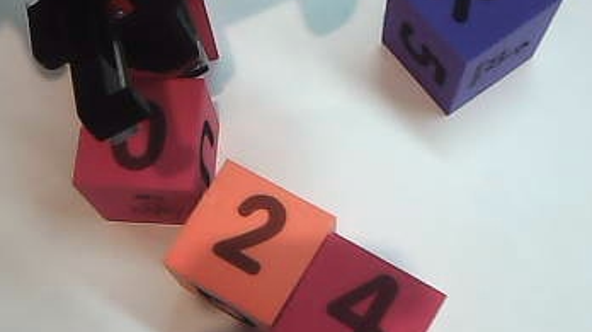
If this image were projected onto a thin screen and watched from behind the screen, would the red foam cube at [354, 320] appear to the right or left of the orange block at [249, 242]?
left
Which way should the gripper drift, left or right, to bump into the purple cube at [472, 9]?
right
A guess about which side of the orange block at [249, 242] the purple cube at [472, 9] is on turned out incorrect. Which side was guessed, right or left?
left
